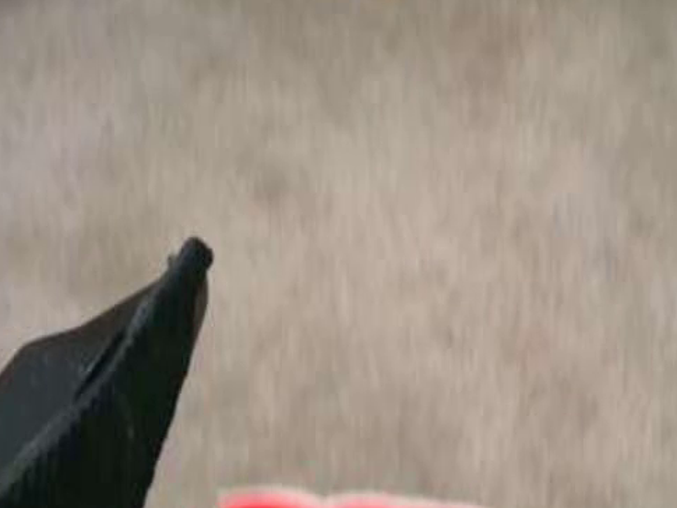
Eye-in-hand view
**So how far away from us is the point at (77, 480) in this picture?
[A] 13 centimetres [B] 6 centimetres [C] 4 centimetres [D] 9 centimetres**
D

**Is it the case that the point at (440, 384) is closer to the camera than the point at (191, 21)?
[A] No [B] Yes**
B

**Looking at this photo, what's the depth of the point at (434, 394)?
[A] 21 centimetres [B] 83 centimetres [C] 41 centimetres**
C

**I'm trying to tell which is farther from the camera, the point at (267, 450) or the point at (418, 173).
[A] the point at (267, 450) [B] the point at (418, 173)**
B

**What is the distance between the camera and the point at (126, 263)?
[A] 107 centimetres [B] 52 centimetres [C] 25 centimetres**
B

